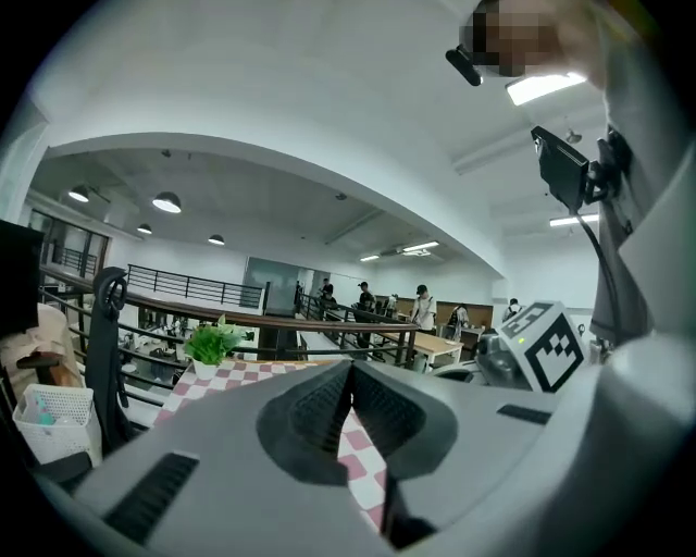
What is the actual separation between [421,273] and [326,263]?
3652mm

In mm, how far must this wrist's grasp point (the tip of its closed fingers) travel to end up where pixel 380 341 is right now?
3096

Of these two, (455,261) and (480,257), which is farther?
(455,261)

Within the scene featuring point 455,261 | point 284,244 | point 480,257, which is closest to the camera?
point 480,257

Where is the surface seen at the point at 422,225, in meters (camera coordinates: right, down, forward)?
(0.873, -0.652, 1.799)

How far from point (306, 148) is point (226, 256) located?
18.851 feet

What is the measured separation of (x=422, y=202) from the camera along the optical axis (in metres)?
1.66

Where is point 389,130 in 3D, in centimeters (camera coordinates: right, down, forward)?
(48.2, -177.4, 149.8)

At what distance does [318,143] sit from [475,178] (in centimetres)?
280.9

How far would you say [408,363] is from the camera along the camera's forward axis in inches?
62.03

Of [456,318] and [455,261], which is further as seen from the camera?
[455,261]

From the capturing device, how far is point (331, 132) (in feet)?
3.83

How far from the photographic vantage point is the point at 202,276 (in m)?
4.69

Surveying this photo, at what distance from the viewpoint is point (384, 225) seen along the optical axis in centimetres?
477.7

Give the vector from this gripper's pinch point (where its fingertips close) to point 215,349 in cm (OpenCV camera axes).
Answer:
(-52.3, 21.6, 39.5)

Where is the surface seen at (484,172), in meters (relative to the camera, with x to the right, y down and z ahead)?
(2.292, -1.832, 1.998)

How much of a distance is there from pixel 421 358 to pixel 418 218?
2415mm

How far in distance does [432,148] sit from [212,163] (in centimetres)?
428.4

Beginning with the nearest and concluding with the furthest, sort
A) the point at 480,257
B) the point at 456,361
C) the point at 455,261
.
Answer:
the point at 456,361 → the point at 480,257 → the point at 455,261

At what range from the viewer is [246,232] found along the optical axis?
16.979ft

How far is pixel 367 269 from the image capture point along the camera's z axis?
688.6cm

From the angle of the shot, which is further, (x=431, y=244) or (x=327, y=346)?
(x=431, y=244)

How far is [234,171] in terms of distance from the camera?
113.22 inches

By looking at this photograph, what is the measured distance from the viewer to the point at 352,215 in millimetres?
4684

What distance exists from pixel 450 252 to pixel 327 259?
451.7cm

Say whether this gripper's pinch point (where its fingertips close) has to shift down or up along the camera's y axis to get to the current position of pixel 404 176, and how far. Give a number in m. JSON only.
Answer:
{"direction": "up", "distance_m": 1.174}

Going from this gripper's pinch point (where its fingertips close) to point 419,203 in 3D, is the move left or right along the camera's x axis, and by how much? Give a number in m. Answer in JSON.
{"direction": "right", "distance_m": 0.764}
